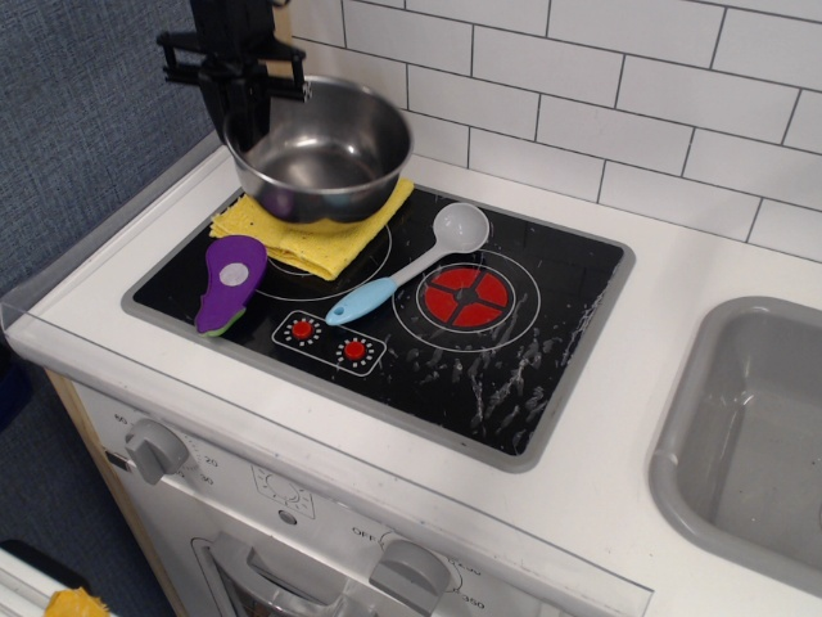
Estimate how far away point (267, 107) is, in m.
0.514
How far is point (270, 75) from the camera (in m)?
0.490
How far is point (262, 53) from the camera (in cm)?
47.1
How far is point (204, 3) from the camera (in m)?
0.459
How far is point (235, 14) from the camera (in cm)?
46.2
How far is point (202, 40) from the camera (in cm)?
47.6
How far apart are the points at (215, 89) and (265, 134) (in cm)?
4.7
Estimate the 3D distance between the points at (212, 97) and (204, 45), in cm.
3.2
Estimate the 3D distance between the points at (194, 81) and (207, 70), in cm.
1.9
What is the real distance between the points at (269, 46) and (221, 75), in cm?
3.9
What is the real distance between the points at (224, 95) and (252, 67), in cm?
3.1
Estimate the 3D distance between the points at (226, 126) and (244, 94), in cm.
3.4
